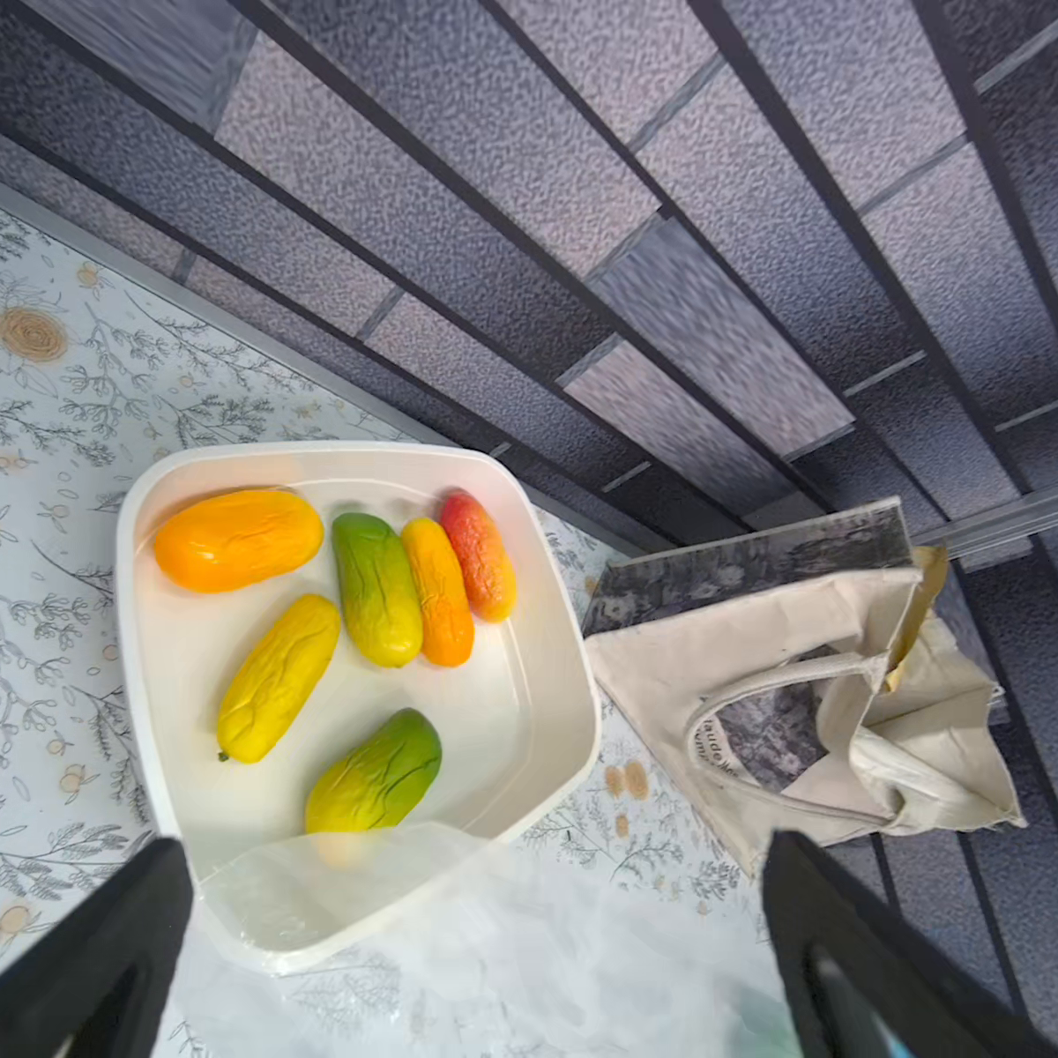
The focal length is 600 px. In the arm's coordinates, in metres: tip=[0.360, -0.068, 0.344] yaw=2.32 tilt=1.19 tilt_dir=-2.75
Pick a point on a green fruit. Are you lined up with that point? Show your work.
Green fruit: pixel (374, 784)
Spot straight below the gripper: (52, 921)
Gap right in the picture: about 0.149 m
Gap up in the picture: about 0.073 m
Picture right, in the arm's axes = (cos(yaw), sin(yaw)) = (cos(2.32), sin(2.32)) = (-0.681, 0.732)
Picture up, in the arm's axes = (-sin(yaw), cos(yaw)) = (-0.732, -0.681)
Move = gap right * picture right + gap up * picture up = 0.149 * (-0.681, 0.732) + 0.073 * (-0.732, -0.681) = (-0.155, 0.059) m
Target = tip + move = (0.360, -0.068) + (-0.155, 0.059) = (0.205, -0.009) m
Length of the move = sqrt((-0.155)^2 + 0.059^2) = 0.166 m
Lined up (within 0.02 m)? 0.166 >= 0.02, so no
